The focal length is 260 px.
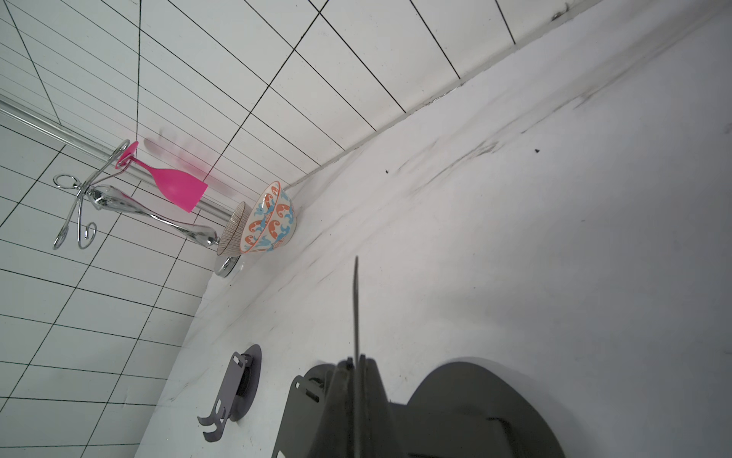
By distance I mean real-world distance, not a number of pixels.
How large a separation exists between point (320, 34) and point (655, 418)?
375 millimetres

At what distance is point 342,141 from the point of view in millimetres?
442

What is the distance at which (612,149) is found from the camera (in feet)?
0.472

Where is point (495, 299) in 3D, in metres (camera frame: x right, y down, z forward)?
(0.086, 0.040, 0.156)

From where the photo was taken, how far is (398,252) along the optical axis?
235 millimetres

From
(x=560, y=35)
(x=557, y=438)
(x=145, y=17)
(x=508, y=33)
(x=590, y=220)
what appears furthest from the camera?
(x=145, y=17)

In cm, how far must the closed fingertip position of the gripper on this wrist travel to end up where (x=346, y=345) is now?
14.8

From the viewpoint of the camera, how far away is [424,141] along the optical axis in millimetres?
273

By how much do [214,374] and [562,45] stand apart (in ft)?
1.942

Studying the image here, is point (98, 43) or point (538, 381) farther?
point (98, 43)

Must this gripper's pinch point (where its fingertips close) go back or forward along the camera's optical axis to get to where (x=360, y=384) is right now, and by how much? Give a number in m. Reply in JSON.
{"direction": "back", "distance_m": 0.017}

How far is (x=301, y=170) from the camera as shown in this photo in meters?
0.545

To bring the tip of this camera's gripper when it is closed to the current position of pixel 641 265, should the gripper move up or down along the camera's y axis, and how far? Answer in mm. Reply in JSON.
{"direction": "up", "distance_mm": 35}

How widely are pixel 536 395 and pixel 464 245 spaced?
0.090 metres

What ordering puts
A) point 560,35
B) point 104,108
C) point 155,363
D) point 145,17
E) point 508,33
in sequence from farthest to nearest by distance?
point 155,363
point 104,108
point 145,17
point 508,33
point 560,35

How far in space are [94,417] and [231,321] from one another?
50.7 centimetres

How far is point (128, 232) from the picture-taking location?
715 millimetres

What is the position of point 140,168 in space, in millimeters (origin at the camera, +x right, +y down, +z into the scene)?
(-606, -158, 720)

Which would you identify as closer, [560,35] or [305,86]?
[560,35]

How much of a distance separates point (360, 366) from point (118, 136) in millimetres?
822

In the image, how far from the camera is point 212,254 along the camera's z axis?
0.851 m

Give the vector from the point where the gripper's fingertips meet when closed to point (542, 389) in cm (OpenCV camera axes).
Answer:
(9.1, 2.2, 2.9)

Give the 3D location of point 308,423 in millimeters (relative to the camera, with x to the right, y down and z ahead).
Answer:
(-37, 144, 203)

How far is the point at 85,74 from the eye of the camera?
451mm

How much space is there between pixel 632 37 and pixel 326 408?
25.6cm

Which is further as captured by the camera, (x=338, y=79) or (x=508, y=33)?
(x=338, y=79)

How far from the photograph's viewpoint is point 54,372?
0.592 metres
